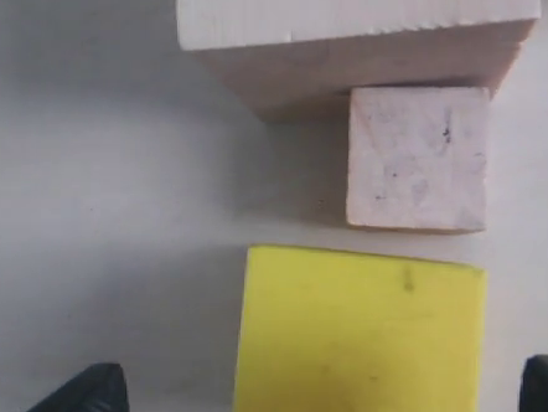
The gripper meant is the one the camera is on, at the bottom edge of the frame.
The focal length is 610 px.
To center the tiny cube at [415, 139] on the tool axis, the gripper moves 2.7 centimetres right and 3.8 centimetres up.
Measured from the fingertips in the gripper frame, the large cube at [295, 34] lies 0.6 centimetres left, 6.8 centimetres up and 4.3 centimetres forward.
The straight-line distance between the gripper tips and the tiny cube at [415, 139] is 8.4 centimetres.
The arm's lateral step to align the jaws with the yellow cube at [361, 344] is 1.0 centimetres right.
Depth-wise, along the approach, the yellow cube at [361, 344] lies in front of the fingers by 3.3 centimetres.
